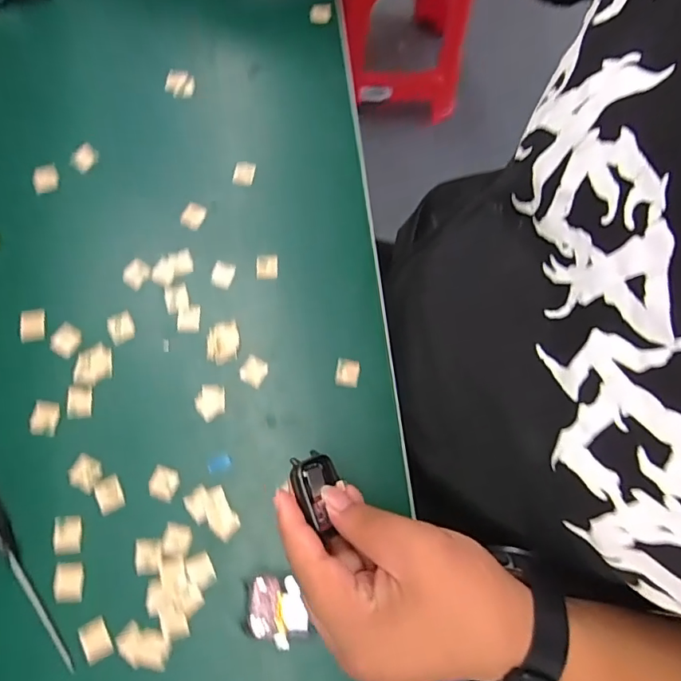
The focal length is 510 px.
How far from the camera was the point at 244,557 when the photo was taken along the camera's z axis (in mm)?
314

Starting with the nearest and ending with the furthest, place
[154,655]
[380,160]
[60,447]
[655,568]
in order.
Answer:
[655,568]
[154,655]
[60,447]
[380,160]

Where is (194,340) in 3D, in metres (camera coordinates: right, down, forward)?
(-0.104, 0.000, 0.363)

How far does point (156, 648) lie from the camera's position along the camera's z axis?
0.970 feet

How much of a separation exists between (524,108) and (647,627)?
135.6 centimetres

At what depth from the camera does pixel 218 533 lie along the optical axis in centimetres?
31.9

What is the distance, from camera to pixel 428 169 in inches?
55.60

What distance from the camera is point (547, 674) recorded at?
227 mm

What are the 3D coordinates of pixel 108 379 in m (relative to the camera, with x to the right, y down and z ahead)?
(-0.159, 0.028, 0.347)

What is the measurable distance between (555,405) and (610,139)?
131 mm

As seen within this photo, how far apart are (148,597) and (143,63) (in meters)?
0.490

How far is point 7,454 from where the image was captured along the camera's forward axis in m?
0.329

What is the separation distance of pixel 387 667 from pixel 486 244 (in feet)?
0.843

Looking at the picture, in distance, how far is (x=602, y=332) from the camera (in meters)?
0.243

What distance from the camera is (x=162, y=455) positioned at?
0.332 m

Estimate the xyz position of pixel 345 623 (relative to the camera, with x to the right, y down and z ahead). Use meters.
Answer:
(0.002, 0.127, 0.218)

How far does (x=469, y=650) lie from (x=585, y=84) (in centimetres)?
27.8

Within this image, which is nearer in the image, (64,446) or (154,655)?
(154,655)

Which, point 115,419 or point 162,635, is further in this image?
point 115,419

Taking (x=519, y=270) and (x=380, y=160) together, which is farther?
(x=380, y=160)

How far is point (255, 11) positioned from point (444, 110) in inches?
35.63

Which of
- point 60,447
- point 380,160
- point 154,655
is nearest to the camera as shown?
point 154,655

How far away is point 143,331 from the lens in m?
0.361
